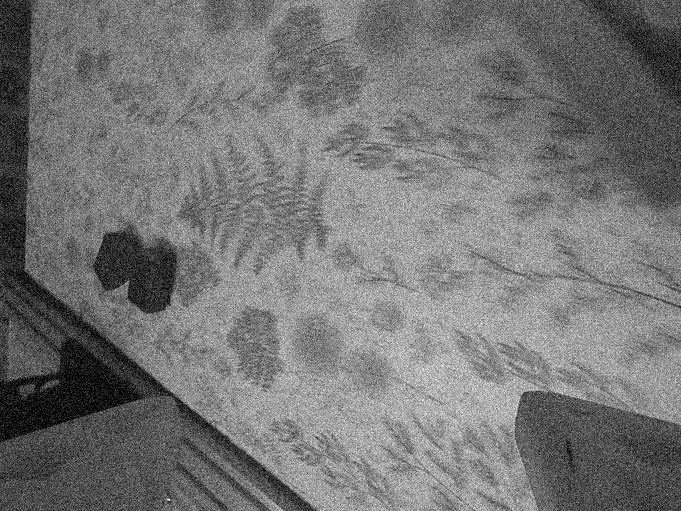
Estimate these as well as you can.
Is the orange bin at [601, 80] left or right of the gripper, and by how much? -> 8.7 centimetres right
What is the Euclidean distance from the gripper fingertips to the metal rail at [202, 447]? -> 31.6 centimetres
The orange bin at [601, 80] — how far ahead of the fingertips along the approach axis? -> 8.1 centimetres
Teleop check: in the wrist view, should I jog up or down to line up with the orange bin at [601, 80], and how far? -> 6.6 centimetres up
